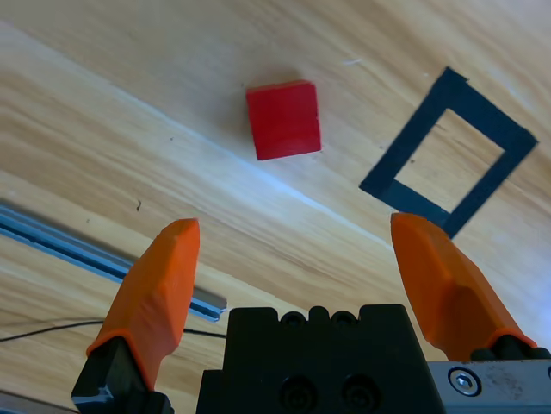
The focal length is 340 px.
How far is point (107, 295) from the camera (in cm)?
27.9
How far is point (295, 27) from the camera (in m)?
0.21
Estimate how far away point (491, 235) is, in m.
0.29
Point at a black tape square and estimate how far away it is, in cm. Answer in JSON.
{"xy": [414, 134], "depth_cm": 25.0}
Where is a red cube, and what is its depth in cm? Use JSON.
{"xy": [283, 118], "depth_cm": 19.7}
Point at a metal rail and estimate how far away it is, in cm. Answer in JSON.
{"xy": [95, 254], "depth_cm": 25.2}
